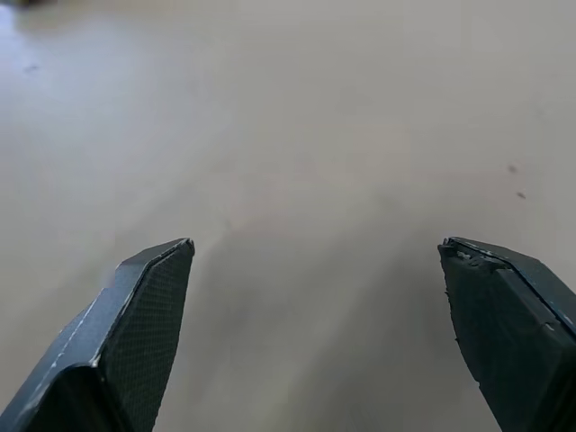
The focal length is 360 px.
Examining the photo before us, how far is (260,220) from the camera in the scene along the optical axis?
0.122 meters

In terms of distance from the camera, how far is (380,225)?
11.3cm

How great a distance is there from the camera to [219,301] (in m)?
0.104

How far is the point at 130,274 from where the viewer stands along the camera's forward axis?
0.071 m

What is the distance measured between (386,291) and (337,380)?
0.090 feet

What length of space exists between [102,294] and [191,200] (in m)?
0.068

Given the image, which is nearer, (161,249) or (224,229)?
(161,249)

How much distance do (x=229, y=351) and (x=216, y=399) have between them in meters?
0.012

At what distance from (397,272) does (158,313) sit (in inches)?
2.57

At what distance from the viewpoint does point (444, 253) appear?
0.094m

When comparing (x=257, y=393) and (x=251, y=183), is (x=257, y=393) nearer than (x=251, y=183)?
Yes

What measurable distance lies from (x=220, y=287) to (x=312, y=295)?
0.090 feet

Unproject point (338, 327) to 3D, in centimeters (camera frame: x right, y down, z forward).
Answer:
(1.5, 3.0, 9.6)

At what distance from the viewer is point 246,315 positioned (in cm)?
10.1

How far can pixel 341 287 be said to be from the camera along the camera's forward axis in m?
0.103

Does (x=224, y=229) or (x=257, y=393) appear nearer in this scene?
(x=257, y=393)

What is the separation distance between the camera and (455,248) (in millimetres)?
88

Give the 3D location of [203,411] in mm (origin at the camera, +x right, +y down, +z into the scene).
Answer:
(-19, 47, 85)

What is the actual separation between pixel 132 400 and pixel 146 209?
0.080m

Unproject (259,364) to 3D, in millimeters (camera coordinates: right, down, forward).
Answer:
(-6, 39, 92)

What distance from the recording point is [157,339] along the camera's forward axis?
2.95 inches
